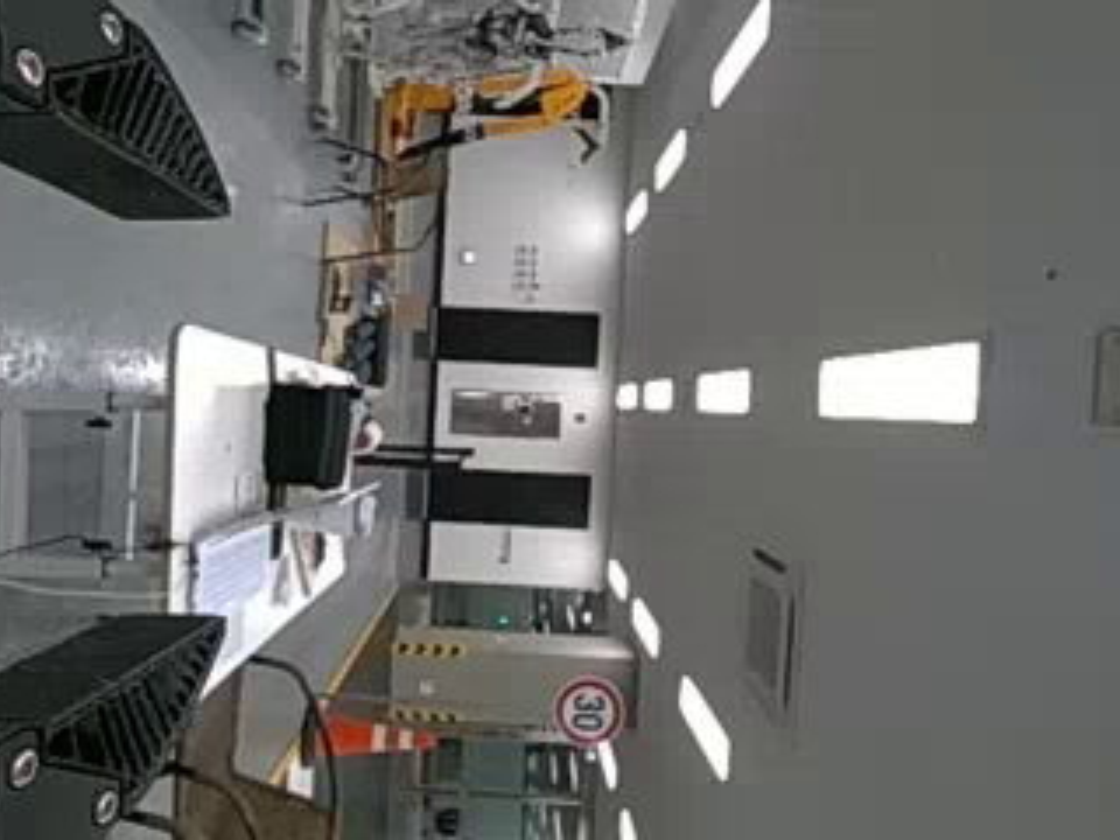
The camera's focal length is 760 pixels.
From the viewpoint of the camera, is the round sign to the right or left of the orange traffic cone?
Right.
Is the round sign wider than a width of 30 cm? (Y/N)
Y.
